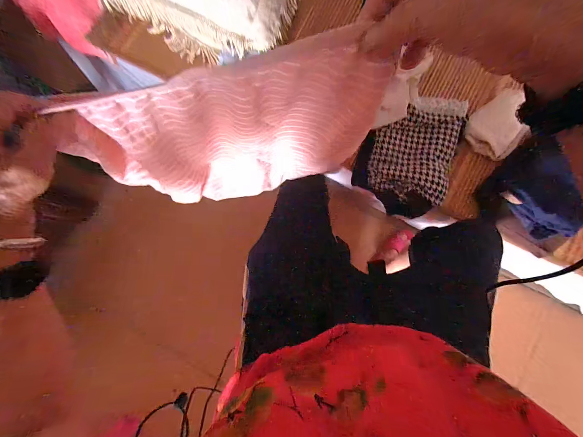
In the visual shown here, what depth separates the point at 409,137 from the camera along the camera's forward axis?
1.912 ft

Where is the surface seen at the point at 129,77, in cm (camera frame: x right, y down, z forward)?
(-48.6, -42.3, 77.4)

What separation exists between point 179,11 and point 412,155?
1.985 feet

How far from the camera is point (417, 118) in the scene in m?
0.562

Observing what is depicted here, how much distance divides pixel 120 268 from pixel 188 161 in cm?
17.6

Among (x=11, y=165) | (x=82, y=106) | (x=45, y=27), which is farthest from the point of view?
(x=45, y=27)

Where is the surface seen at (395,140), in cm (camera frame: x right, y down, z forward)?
(23.3, -17.4, 58.1)

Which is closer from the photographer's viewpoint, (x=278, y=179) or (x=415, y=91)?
(x=278, y=179)

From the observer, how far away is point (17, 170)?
0.194 meters

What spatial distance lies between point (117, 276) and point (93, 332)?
70mm

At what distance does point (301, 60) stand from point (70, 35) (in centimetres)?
85.1

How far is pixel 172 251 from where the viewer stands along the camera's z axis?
0.430 meters

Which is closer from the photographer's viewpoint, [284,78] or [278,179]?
[284,78]

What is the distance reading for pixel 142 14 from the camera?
0.615m

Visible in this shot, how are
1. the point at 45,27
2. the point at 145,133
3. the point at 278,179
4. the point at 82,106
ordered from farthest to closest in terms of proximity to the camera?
the point at 45,27, the point at 278,179, the point at 145,133, the point at 82,106

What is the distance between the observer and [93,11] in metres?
0.651

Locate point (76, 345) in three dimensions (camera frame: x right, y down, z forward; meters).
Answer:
(-0.249, 0.147, 0.300)

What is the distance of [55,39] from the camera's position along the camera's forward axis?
0.755 meters

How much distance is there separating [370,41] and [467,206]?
0.575m

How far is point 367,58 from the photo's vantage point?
0.605ft

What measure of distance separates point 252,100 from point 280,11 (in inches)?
21.06

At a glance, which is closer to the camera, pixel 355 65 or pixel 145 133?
pixel 355 65

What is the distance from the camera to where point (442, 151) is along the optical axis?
566mm
